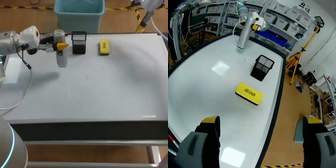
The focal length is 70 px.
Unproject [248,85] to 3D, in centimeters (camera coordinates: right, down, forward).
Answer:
(-1.7, 0.6, 34.3)

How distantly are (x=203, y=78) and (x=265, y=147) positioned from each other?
393mm

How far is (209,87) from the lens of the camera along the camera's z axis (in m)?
0.279

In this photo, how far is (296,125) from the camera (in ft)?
3.518

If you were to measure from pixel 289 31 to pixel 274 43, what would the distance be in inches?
20.35

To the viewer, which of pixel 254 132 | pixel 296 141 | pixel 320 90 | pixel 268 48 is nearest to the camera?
pixel 254 132

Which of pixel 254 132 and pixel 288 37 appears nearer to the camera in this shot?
pixel 254 132

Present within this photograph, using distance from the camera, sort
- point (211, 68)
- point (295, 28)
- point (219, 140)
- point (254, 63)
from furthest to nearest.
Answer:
point (295, 28) > point (254, 63) > point (211, 68) > point (219, 140)

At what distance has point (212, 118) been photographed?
77mm

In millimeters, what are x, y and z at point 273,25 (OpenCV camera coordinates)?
(463, -1462, 1344)

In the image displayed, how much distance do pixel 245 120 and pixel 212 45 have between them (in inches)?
21.22

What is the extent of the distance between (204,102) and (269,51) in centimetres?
62.8

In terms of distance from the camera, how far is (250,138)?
0.212 m

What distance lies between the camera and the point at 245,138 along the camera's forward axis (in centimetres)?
20.8

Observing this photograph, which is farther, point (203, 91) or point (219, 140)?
point (203, 91)

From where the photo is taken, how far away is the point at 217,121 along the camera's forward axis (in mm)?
81

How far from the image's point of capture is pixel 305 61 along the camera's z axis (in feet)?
6.429

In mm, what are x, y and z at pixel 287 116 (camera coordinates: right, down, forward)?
(636, 610, 1155)

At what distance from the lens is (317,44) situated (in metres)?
1.328

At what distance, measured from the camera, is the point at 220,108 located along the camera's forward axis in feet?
0.805

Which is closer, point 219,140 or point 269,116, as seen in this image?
point 219,140

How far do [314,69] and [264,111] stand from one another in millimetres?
2839

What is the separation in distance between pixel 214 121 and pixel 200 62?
1.306 feet
